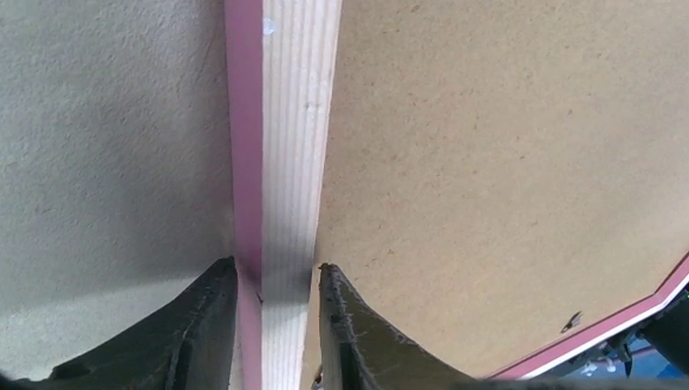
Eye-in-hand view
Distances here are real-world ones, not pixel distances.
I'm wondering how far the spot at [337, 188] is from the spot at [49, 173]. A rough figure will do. 69 mm
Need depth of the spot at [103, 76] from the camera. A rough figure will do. 90 mm
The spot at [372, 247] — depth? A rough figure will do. 164 mm
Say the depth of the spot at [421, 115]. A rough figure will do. 133 mm
